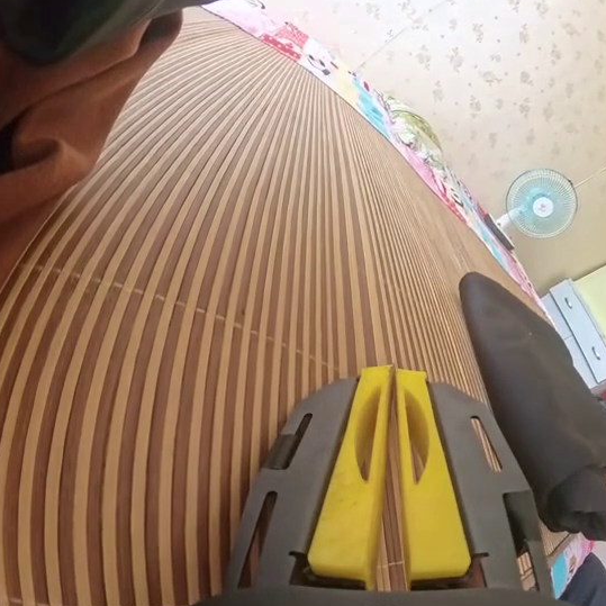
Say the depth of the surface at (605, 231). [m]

2.174 m

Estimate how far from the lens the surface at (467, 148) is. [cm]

195.0 cm

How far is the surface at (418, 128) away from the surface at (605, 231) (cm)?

238.3 cm

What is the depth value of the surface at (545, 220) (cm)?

176.9 cm

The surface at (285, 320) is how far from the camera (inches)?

8.7 in

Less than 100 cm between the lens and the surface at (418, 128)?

no

